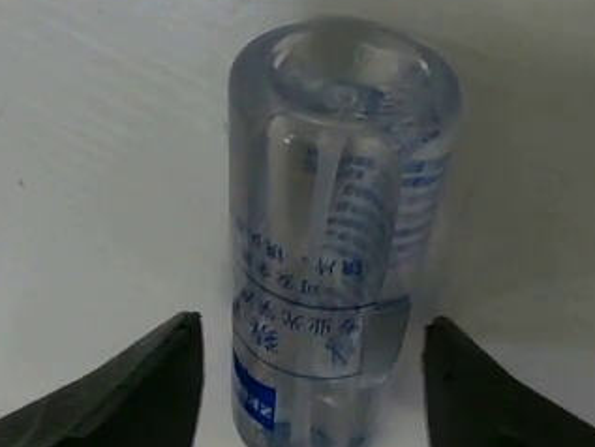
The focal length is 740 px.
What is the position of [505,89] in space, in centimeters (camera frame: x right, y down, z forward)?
(3.2, -2.0, 11.0)

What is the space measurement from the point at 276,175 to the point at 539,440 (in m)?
0.046

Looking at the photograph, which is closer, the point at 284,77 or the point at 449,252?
the point at 284,77

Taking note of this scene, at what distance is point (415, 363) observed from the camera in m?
0.158

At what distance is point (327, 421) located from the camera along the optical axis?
0.424 ft

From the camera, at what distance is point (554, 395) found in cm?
15.3

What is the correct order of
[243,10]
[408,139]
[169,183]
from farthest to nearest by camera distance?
[169,183] > [243,10] > [408,139]

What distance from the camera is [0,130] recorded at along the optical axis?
14.7 cm

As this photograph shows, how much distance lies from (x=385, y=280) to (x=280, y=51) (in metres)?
0.037

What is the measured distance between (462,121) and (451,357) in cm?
3.7

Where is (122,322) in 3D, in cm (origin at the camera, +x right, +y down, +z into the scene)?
(-4.1, 2.4, 17.8)

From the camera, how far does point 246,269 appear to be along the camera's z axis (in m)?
0.113

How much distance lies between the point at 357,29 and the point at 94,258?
0.086m

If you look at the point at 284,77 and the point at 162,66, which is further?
the point at 162,66

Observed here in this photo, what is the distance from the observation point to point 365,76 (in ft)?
0.320

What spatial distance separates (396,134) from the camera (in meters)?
0.093

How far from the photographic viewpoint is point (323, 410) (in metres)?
0.126

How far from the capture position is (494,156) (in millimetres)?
119

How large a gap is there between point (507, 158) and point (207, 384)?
10.2cm

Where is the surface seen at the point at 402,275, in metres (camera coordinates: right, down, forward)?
(0.016, 0.008, 0.114)

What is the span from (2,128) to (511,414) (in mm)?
109

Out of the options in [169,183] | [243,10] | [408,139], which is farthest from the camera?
[169,183]

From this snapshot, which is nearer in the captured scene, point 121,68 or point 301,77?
point 301,77
